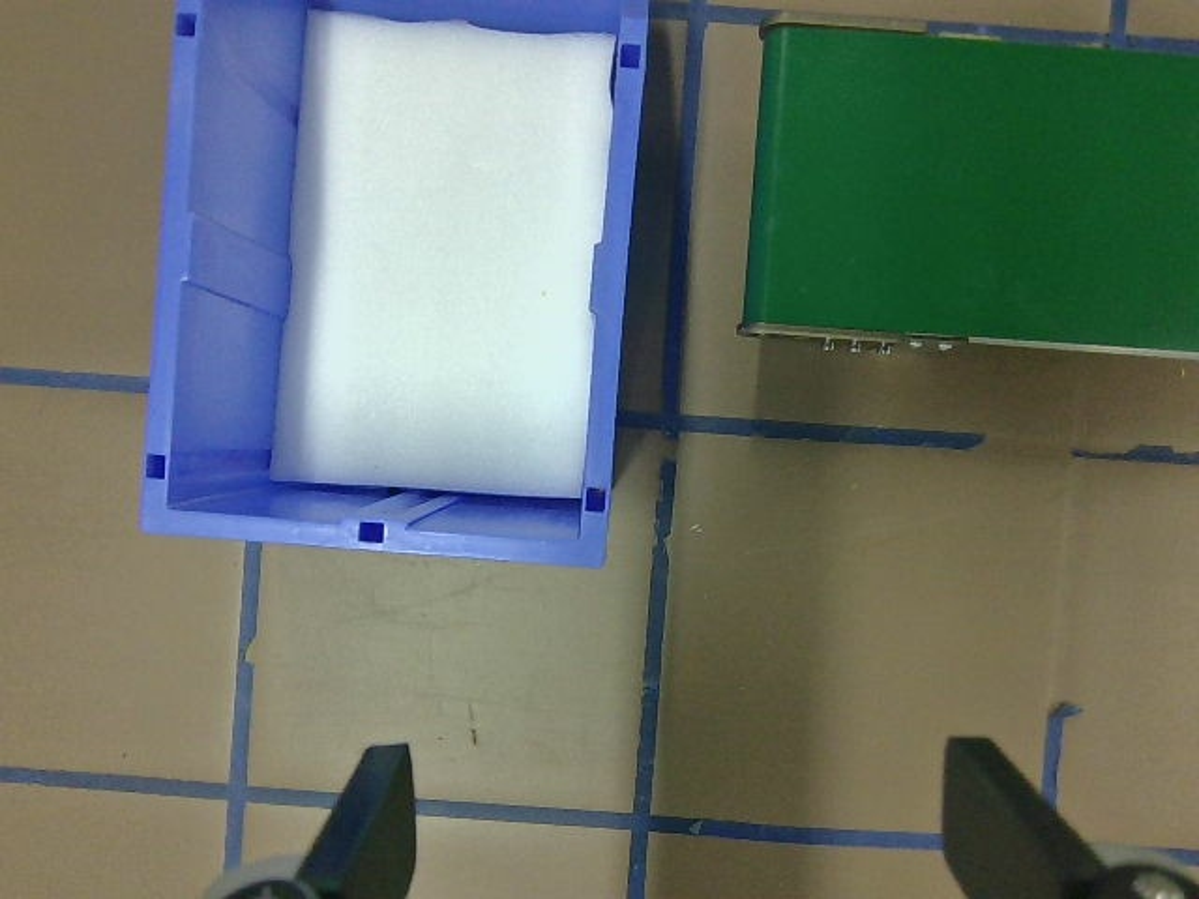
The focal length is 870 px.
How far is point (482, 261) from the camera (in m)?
0.478
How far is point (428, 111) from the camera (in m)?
0.478
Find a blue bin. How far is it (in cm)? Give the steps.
Location: (238, 47)
Edges: (161, 252), (624, 284)
Span in the image = √((624 - 161)² + (284 - 252)²) = 464 px
Real span ≈ 20.0 cm
Distance from the camera = focal length · real span / span in the image = 870 · 20.0 / 464 = 37.5 cm
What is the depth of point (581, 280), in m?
0.478
